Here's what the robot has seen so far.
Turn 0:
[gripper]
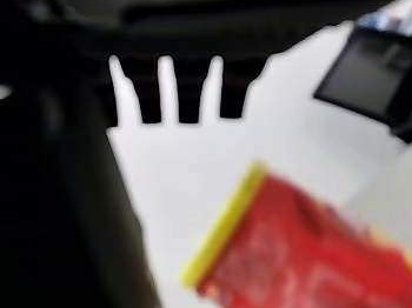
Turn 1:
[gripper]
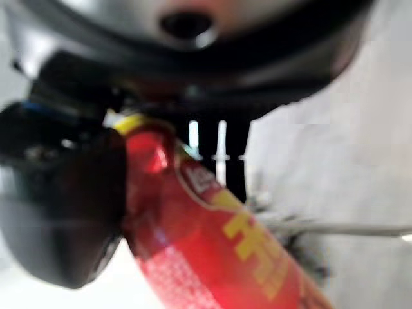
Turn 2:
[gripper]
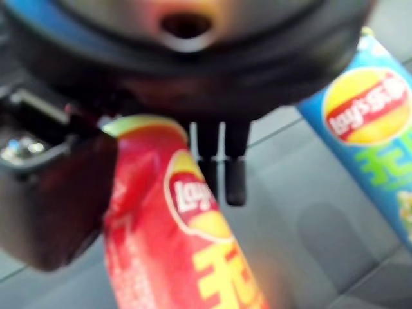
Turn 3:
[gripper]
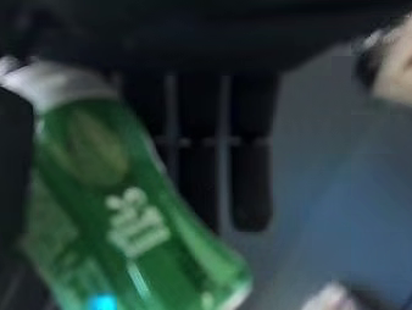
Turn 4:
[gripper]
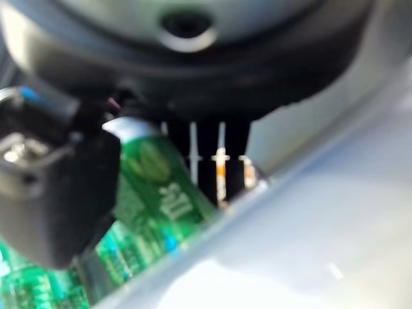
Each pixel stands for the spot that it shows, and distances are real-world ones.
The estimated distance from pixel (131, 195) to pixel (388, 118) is 11.5 cm.
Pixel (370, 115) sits 14.9 cm from the camera.
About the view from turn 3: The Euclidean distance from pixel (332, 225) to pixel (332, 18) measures 38.1 cm.
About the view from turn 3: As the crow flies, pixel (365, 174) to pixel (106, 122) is 36.4 cm.
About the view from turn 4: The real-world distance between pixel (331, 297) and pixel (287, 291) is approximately 1.8 cm.
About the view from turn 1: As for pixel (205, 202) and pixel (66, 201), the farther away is pixel (205, 202).
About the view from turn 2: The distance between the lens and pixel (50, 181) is 5.5 cm.
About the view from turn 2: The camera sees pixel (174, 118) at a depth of 8.5 cm.
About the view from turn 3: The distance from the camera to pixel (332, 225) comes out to 41.1 cm.
